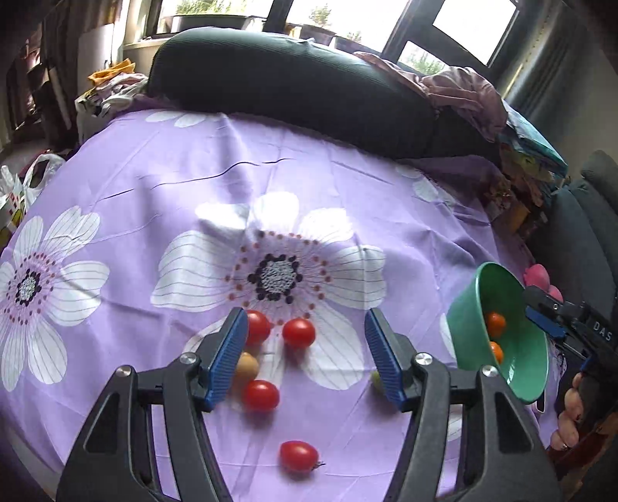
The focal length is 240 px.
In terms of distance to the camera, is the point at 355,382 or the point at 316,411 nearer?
the point at 316,411

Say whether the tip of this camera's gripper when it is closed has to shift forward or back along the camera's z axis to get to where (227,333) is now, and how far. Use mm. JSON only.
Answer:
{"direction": "back", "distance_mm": 38}

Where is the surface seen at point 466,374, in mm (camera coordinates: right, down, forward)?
(59, 46, 66)

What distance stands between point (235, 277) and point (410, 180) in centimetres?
42.8

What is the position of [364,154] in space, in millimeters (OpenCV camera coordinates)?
(122, -219, 484)

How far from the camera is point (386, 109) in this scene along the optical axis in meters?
0.47

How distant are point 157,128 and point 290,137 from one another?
267 millimetres

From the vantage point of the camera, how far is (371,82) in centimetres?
43.8

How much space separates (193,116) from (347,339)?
1.610 feet

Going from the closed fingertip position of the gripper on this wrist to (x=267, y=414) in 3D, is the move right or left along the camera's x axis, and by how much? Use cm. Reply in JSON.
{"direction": "left", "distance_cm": 3.4}

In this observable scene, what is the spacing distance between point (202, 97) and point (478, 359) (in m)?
0.67

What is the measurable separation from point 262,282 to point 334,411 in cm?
13.8

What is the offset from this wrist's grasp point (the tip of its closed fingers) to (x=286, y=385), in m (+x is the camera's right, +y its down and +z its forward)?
(-0.019, 0.080, 0.050)

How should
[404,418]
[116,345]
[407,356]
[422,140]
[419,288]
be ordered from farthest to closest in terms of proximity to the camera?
1. [422,140]
2. [419,288]
3. [404,418]
4. [116,345]
5. [407,356]

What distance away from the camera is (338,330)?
0.735 ft

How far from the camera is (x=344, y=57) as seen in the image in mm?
433

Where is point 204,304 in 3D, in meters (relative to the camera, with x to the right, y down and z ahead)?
(-0.092, 0.045, 0.191)

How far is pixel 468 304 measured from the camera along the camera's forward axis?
217mm

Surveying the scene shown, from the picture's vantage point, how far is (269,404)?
5.94 inches

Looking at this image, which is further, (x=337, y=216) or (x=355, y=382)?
(x=337, y=216)

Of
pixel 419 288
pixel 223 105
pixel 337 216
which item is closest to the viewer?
pixel 419 288

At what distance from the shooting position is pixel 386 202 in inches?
15.22

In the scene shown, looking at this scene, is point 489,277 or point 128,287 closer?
point 128,287

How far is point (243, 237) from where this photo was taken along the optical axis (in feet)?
0.74

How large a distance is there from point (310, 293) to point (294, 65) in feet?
1.59

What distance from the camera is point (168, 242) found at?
0.655ft

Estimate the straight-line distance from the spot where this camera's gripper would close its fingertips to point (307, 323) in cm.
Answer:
7.7
